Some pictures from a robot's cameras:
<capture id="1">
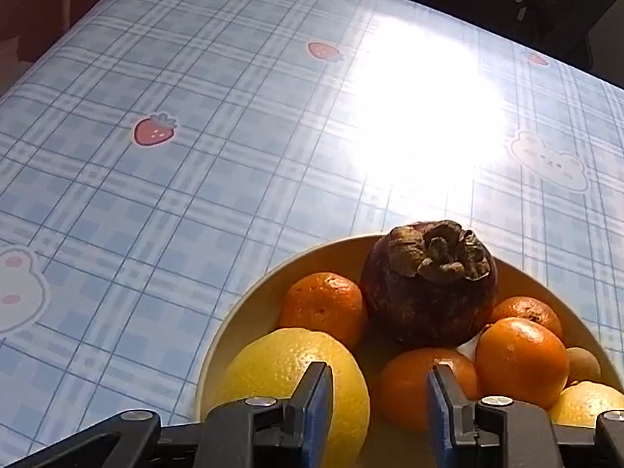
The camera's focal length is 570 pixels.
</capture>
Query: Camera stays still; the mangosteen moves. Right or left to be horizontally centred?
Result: left
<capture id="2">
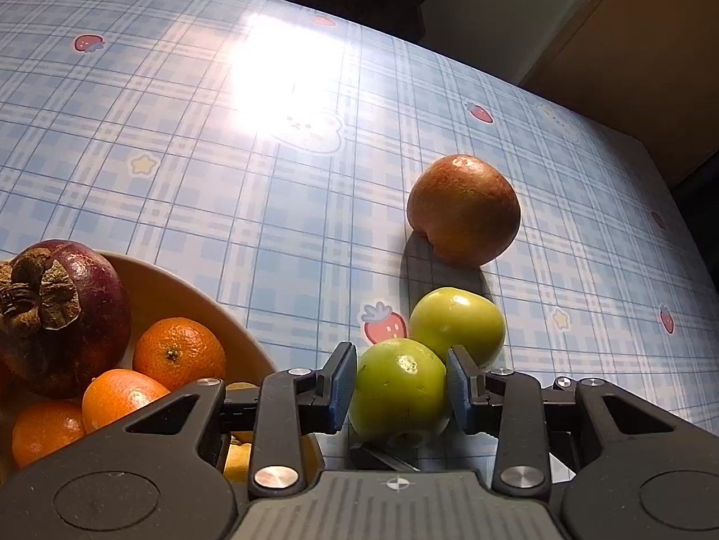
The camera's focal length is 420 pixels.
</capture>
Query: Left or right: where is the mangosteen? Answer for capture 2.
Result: left
